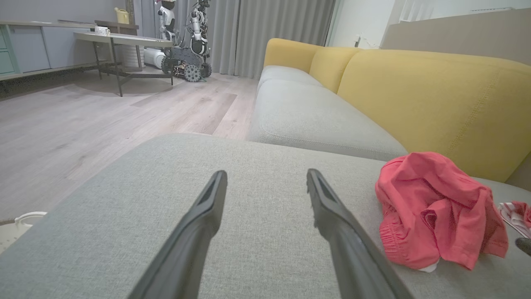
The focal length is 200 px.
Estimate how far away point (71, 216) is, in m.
0.24
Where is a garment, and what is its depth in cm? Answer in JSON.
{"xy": [443, 222], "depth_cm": 23.6}
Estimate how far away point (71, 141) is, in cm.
100.6
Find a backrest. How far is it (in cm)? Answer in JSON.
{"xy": [446, 100], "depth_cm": 63.9}
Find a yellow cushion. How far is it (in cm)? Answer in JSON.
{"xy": [332, 57], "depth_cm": 179.5}
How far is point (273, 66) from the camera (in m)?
2.46
